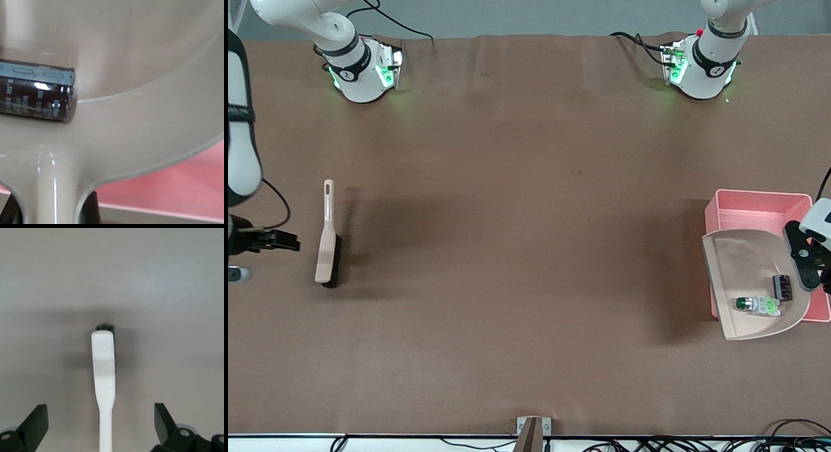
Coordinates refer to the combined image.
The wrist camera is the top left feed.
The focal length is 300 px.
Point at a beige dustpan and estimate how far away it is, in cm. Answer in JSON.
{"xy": [147, 8], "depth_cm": 17.3}
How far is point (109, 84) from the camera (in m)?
0.19
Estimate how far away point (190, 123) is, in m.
0.15
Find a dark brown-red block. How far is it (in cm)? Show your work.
Position in the image: (25, 89)
Opposite edges: (22, 116), (29, 63)
Apparent size = √((29 − 22)² + (116 − 63)²) = 53 px
Real size ≈ 3.1 cm
Distance from the camera = focal length × real size / apparent size = 300 × 3.1 / 53 = 17.5 cm
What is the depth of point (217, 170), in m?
0.40
